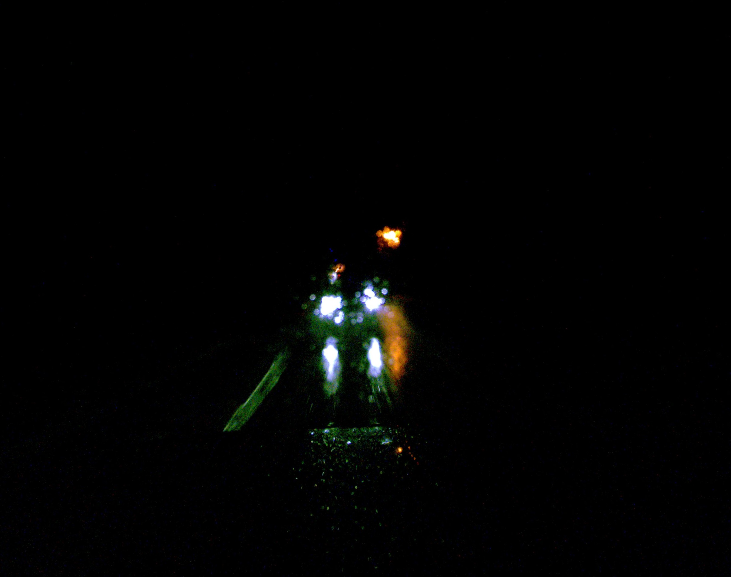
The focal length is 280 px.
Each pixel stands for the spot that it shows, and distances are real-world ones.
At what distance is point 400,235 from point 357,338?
25558mm

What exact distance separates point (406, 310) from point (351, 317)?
6.67 metres

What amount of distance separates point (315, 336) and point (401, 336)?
275 cm

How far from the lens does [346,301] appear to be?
9425 mm

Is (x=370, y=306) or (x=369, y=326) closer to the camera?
(x=369, y=326)

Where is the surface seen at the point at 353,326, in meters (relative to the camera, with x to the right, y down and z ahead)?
(-0.43, 1.31, 9.54)

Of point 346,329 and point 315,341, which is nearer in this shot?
point 315,341

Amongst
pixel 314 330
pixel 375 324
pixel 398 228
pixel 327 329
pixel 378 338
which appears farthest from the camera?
pixel 398 228

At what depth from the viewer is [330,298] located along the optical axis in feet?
33.1

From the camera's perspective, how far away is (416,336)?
26.6 feet

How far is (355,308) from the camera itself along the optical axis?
9.06 m

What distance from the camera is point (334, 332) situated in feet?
29.7

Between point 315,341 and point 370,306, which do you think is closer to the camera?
point 315,341

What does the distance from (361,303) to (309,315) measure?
5.47 m

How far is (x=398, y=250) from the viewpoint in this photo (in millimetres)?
29279

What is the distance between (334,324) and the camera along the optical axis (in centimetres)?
904

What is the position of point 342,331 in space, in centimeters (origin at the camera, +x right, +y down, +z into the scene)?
(-76, 141, 899)

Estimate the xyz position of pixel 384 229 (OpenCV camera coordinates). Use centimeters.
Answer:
(235, -726, 3405)

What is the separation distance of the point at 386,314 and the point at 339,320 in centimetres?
500

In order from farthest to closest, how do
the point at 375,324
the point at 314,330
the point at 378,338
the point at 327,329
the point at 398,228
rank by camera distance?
the point at 398,228 → the point at 375,324 → the point at 314,330 → the point at 327,329 → the point at 378,338

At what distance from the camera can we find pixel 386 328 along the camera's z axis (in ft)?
31.5

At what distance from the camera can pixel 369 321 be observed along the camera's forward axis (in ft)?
30.0

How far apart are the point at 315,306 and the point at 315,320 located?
24.7 ft
